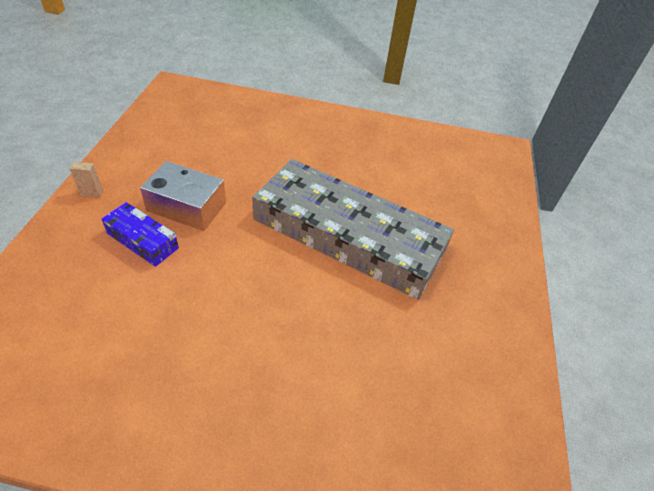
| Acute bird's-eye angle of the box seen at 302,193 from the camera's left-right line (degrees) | 30° |
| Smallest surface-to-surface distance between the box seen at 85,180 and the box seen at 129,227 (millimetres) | 62 mm |
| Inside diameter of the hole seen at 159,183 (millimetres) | 21 mm |
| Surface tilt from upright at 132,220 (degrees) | 90° |
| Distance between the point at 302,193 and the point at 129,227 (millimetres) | 227 mm |
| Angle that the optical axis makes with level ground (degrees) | 49° |
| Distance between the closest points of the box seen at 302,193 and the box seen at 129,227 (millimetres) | 109 mm |
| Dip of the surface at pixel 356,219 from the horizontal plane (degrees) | 0° |
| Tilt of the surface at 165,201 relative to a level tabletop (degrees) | 89° |
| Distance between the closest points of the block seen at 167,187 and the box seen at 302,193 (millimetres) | 50 mm |
